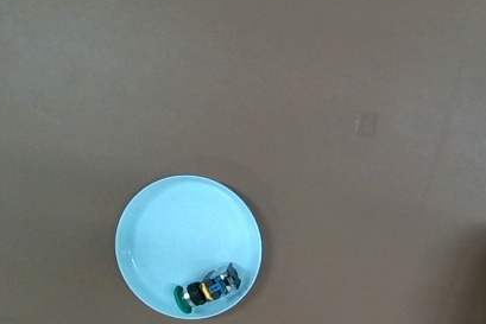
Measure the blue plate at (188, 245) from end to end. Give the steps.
Physical span: about 18.8 cm
Edge pixels: (115, 248), (262, 248)
Apparent span = 262 - 115 = 147 px
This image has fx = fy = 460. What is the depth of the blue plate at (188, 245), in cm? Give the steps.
Distance from the camera = focal length * physical span / apparent span = 460 * 18.8 / 147 = 58.8 cm
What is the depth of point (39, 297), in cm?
61.0
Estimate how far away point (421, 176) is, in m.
0.58
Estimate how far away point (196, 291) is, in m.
0.58
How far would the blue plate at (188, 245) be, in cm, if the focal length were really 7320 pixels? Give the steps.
Distance from the camera = focal length * physical span / apparent span = 7320 * 18.8 / 147 = 936.2 cm
